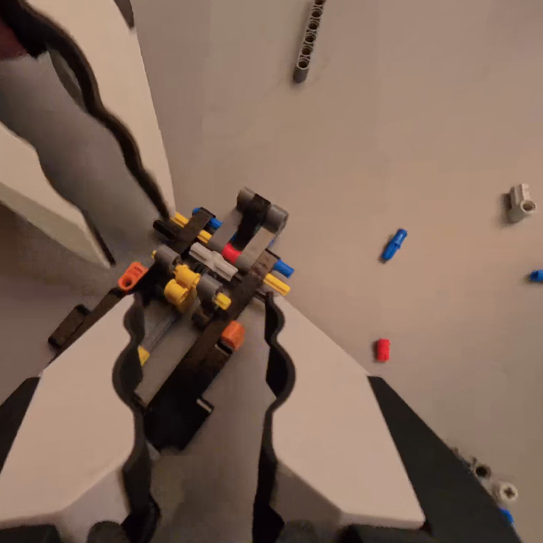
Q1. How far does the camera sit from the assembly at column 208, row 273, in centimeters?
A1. 16.7 centimeters

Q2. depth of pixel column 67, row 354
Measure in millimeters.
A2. 88 millimeters

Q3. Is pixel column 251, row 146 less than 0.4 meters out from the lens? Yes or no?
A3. Yes

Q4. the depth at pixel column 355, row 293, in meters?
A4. 0.187 meters

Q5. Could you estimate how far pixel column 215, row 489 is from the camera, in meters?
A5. 0.145 meters

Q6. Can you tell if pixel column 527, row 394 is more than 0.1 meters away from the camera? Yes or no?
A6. Yes

